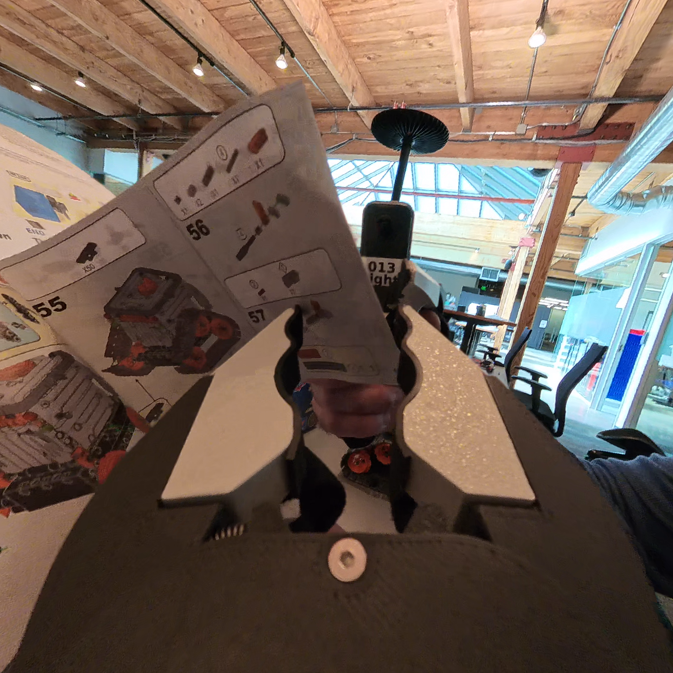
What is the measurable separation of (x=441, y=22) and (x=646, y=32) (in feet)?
4.916

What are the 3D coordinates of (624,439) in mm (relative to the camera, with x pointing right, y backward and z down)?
(588, -611, 209)

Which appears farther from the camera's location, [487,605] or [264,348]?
[264,348]

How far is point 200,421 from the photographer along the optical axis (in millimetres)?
79

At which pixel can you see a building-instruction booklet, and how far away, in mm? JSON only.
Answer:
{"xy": [35, 412], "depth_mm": 113}

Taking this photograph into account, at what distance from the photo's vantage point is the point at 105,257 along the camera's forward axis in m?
0.156

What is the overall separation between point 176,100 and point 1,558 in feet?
21.864

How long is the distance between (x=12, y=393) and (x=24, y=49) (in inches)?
281.90

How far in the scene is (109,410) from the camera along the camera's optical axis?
13.3 centimetres

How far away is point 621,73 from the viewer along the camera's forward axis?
2.493 meters

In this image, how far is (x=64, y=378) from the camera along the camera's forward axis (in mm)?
128

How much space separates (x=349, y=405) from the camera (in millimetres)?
220

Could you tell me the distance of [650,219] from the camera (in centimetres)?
378.3

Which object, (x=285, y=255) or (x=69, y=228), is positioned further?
(x=69, y=228)

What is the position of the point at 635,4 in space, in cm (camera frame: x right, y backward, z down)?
(199.4, -203.4, -221.0)

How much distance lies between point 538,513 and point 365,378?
4.15 inches

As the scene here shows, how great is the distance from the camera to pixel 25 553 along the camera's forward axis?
9.5 centimetres

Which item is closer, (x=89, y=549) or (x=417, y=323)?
(x=89, y=549)
